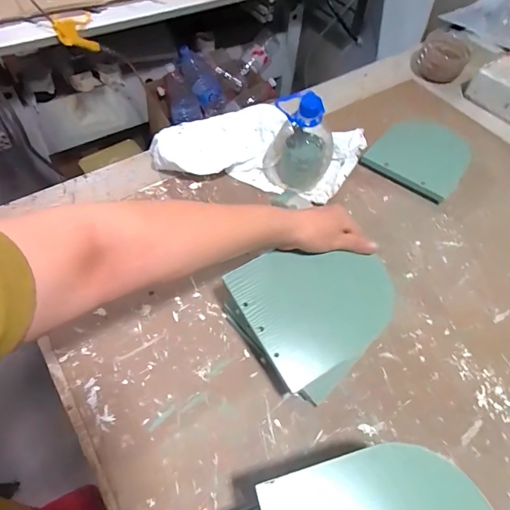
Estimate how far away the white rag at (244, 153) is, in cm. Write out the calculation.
Edge pixels: (158, 132), (351, 172)
Actual size ≈ 32.4 cm
Size in the image = sqrt((351 - 158)^2 + (172 - 132)^2) = 197 px
Focal length ≈ 380 px
Distance from the camera = focal length * actual size / size in the image = 380 * 32.4 / 197 = 62.5 cm
